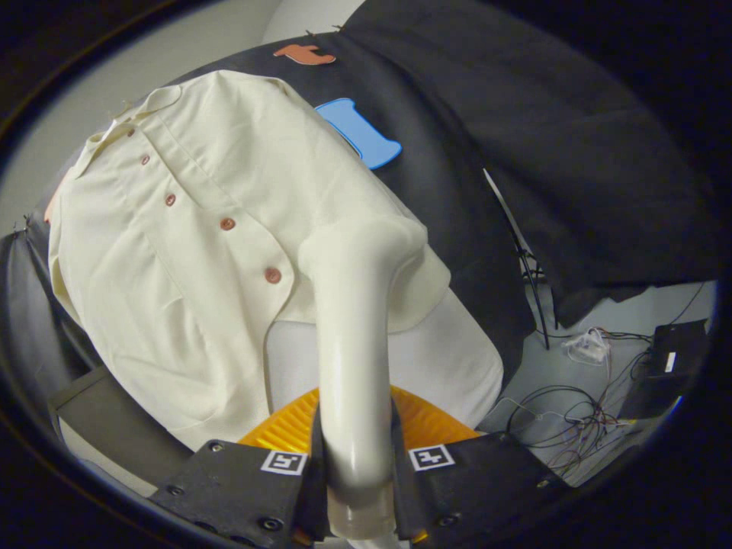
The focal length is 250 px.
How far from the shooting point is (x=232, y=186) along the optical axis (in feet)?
0.694

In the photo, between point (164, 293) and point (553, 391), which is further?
point (553, 391)

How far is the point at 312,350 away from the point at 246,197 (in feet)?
0.581

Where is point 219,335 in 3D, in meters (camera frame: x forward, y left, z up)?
(0.202, 0.139, -0.066)

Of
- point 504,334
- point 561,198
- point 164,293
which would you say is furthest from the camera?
point 504,334

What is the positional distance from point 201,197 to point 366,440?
267mm

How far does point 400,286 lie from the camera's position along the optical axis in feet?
0.729

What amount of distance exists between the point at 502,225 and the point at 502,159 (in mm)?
270

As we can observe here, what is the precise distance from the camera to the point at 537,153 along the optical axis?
1.718 ft

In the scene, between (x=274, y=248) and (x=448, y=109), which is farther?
(x=448, y=109)

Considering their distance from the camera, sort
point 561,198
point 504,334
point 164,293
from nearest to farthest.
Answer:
1. point 164,293
2. point 561,198
3. point 504,334

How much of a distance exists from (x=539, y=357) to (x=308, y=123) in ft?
4.714

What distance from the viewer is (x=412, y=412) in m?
0.101

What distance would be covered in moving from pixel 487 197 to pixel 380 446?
855 mm

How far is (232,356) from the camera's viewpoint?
0.667 feet

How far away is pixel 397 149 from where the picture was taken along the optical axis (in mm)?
617

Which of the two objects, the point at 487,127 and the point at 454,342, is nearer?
the point at 454,342

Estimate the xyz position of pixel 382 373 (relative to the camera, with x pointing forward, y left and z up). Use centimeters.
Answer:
(10.9, -0.8, -5.3)

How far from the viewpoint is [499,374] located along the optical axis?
0.765 ft

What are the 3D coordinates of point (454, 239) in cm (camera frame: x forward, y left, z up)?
(67.7, -25.1, 11.7)

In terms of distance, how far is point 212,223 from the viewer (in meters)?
0.202

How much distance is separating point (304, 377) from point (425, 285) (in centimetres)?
14.8

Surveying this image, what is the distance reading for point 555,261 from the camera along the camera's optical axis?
780 mm
